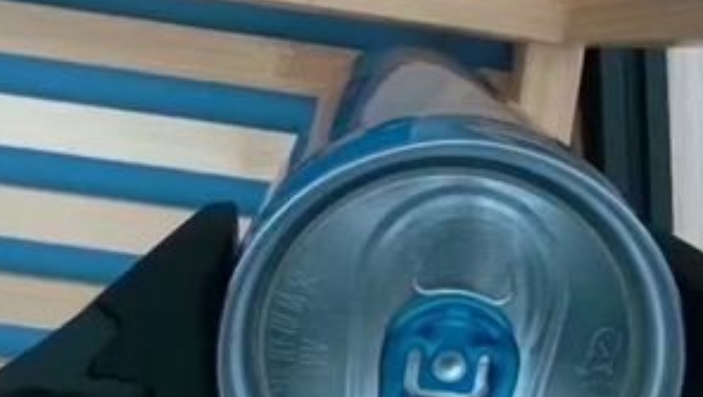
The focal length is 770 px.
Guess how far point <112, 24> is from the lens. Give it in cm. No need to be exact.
22 centimeters

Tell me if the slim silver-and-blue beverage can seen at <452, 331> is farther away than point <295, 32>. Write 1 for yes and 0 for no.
0

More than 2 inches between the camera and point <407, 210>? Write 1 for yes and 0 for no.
1

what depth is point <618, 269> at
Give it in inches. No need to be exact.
4 inches

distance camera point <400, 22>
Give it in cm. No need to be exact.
21 centimeters

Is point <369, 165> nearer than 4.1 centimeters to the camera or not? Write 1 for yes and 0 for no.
0

